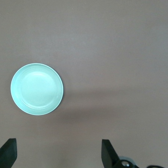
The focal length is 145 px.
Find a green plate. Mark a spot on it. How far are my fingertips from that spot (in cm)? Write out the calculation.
Where the fingertips would meet: at (60, 142), depth ≈ 16.4 cm
Green plate: at (36, 89), depth ≈ 56.2 cm
Ahead = object depth − fingertip depth = 56.2 − 16.4 = 39.8 cm
Right of the fingertips ≈ -12.0 cm
Down from the fingertips ≈ -6.3 cm
Total distance = √(ahead² + right² + down²) = √(39.8² + (-12.0)² + (-6.3)²) = 42.0 cm
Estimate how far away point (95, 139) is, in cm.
59.5
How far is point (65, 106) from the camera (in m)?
0.58
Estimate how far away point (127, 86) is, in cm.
55.9
